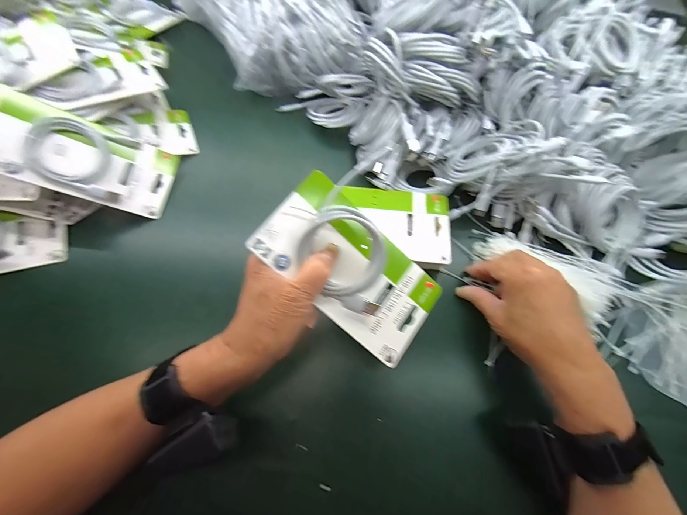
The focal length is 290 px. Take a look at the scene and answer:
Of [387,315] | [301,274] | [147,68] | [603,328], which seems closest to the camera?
[301,274]

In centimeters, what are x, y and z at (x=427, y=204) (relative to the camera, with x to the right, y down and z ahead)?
(11.1, -7.0, 38.2)

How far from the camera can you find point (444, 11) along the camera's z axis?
1.079ft

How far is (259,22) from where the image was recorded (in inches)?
15.67

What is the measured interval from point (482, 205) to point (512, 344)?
0.549 ft

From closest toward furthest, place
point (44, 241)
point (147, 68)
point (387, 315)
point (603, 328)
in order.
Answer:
point (387, 315) < point (603, 328) < point (44, 241) < point (147, 68)

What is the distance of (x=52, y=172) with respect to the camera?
1.159ft

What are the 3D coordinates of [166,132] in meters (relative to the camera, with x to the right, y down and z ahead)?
(-0.270, -0.191, 0.442)

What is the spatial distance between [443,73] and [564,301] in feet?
0.910

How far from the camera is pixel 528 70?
0.363 meters

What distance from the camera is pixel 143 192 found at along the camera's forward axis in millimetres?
397

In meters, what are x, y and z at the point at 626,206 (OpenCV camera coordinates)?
(0.359, -0.064, 0.367)

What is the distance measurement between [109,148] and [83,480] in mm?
364

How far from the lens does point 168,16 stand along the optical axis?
53.2 cm

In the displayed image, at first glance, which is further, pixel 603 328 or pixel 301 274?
pixel 603 328

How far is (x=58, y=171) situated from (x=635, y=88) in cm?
76.5

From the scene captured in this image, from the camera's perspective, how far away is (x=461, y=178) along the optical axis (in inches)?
14.23

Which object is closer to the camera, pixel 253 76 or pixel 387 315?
pixel 387 315

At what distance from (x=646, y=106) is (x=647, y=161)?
7.9 cm

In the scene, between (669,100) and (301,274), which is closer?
(301,274)

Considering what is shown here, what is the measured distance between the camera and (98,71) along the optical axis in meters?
0.401

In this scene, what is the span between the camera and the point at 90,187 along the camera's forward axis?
1.181 feet

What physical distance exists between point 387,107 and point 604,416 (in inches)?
15.13
